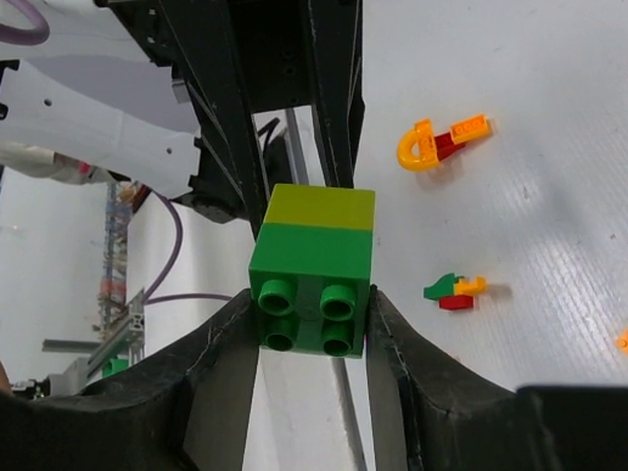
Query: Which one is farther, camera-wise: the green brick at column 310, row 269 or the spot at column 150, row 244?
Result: The spot at column 150, row 244.
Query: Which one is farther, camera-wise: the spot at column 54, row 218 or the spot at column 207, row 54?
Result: The spot at column 54, row 218.
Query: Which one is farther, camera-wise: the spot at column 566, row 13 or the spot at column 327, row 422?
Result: The spot at column 327, row 422.
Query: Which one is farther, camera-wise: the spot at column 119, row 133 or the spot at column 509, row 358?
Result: The spot at column 119, row 133.
